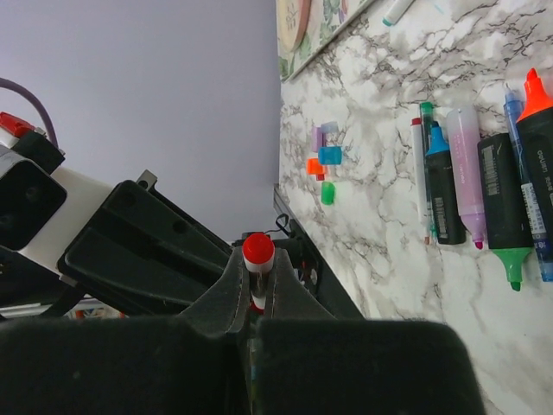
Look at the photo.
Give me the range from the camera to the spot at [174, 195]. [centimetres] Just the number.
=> 88.1
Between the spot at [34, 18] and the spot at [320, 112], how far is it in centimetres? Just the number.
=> 61.6
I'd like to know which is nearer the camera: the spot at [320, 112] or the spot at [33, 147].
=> spot at [33, 147]
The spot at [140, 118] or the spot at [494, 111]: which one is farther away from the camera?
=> spot at [140, 118]
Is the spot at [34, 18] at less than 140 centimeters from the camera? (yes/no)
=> yes
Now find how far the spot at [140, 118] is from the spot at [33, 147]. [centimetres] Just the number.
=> 68.0
